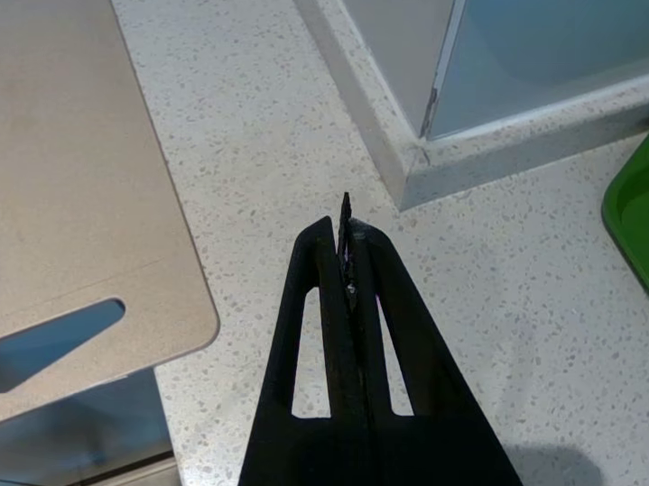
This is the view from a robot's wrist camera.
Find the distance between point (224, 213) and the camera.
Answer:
0.368 meters
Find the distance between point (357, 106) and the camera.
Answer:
0.386 meters
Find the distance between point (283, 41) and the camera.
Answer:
0.433 meters
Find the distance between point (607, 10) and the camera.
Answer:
0.315 meters
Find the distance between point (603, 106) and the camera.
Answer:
0.373 meters
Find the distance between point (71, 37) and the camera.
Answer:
0.423 meters
